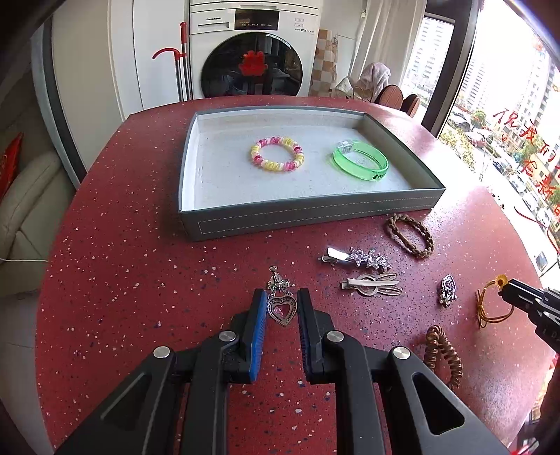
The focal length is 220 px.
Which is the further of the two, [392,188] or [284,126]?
[284,126]

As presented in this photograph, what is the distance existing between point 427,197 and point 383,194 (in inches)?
3.08

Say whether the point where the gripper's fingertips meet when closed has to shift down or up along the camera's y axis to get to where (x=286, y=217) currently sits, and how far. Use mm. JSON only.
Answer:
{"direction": "up", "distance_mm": 52}

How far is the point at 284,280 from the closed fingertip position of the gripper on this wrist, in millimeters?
28

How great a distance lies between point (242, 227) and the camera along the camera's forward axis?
0.172 metres

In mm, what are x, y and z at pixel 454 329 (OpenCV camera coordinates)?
(159, 84, 139)

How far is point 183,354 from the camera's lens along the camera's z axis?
67mm

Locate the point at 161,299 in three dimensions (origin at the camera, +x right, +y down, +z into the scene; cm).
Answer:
(-9.1, 4.5, 14.0)

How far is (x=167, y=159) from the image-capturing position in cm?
24.3

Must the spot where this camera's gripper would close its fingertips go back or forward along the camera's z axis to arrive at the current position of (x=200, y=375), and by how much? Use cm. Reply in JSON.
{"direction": "back", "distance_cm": 7.7}

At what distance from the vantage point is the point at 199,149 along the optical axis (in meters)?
0.253

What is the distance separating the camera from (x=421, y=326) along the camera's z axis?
0.143m

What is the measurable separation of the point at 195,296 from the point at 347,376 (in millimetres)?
123

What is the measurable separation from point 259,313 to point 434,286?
0.572 ft

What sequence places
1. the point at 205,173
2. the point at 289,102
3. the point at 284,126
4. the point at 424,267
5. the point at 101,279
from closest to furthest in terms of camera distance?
the point at 101,279 < the point at 424,267 < the point at 205,173 < the point at 284,126 < the point at 289,102

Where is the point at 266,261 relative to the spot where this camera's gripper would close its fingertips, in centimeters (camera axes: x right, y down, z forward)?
(-1.2, -1.8, 3.8)

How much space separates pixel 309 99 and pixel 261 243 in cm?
42.2

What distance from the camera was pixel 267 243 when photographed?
0.179 meters

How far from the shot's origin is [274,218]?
17.2 cm

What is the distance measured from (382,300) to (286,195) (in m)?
0.131

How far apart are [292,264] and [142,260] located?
12.9 centimetres

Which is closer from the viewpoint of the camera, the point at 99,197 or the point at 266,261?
the point at 266,261

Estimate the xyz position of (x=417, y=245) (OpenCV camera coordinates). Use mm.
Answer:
(141, 7, 193)

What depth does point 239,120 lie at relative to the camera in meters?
0.284

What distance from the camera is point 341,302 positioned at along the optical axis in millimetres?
153

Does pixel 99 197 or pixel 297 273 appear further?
pixel 99 197

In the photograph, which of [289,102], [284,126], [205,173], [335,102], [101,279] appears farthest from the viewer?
[335,102]
